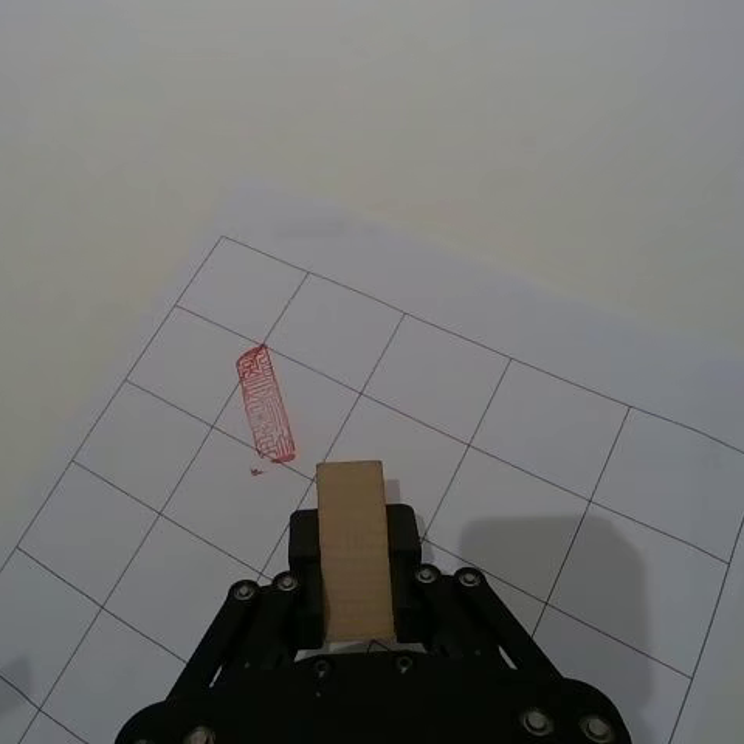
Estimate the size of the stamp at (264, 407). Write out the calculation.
Actual span ≈ 3.9 cm
Endpoints: (249, 351), (279, 461)
Apparent span = √((279 − 249)² + (461 − 351)²) = 114 px
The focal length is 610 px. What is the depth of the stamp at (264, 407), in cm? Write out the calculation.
Distance from the camera = focal length × actual span / apparent span = 610 × 3.9 / 114 = 20.9 cm
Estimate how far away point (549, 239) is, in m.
0.202
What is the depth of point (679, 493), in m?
0.172
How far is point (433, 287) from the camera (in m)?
0.203
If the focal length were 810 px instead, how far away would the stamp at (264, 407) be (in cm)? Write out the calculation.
Distance from the camera = focal length × actual span / apparent span = 810 × 3.9 / 114 = 27.7 cm
